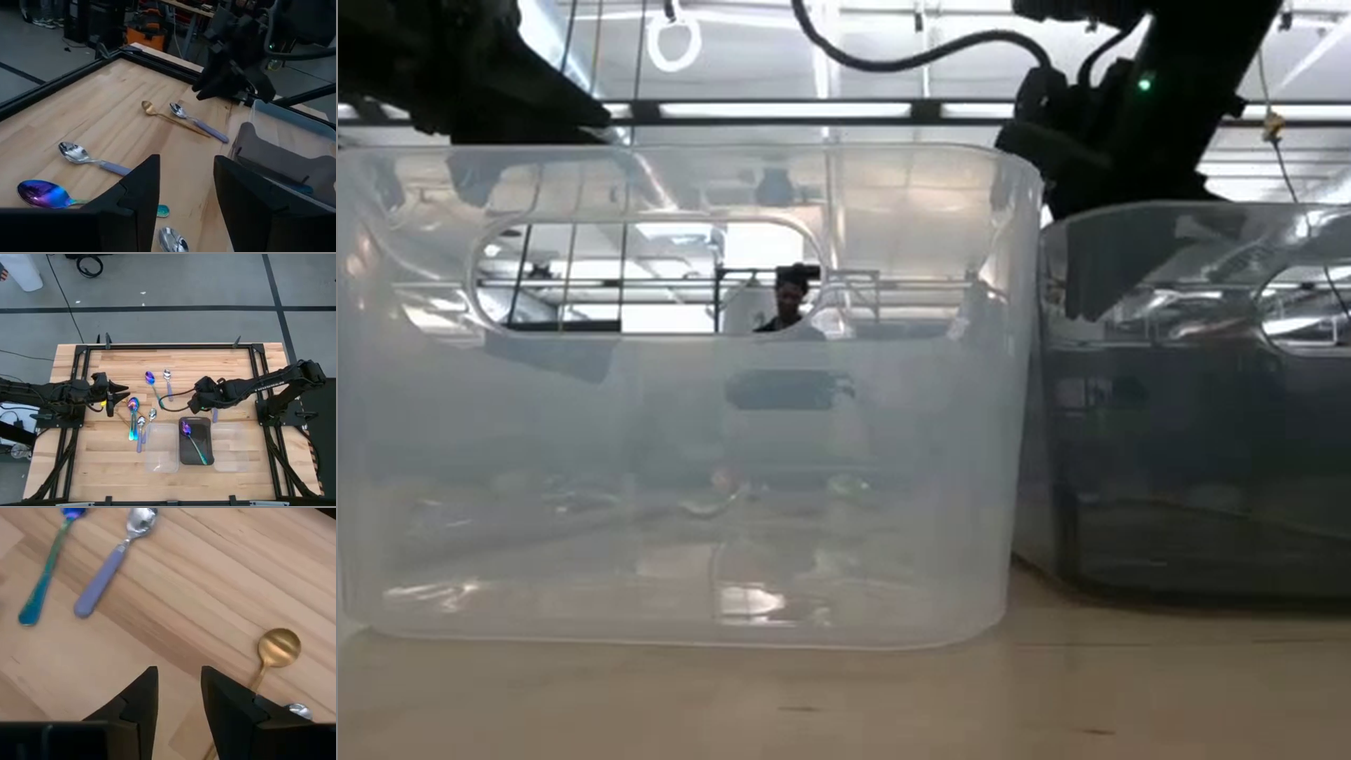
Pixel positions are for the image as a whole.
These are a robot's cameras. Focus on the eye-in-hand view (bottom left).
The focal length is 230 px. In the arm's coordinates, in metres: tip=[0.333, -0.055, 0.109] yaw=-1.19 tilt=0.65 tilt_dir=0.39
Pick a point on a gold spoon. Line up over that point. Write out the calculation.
Gold spoon: pixel (276, 648)
Where the gripper would land: (172, 689)
Error right in the picture ≈ 0.105 m
Error up in the picture ≈ 0.039 m
Picture right, in the arm's axes = (cos(yaw), sin(yaw)) = (cos(-1.19), sin(-1.19)) = (0.372, -0.928)
Picture up, in the arm's axes = (-sin(yaw), cos(yaw)) = (0.928, 0.372)
Move = error right * picture right + error up * picture up = 0.105 * (0.372, -0.928) + 0.039 * (0.928, 0.372) = (0.075, -0.083) m
Goal = tip + move = (0.333, -0.055) + (0.075, -0.083) = (0.408, -0.138) m
Distance to move = sqrt(0.075^2 + (-0.083)^2) = 0.112 m
Lined up before the move (within 0.02 m)? 0.112 >= 0.02, so no
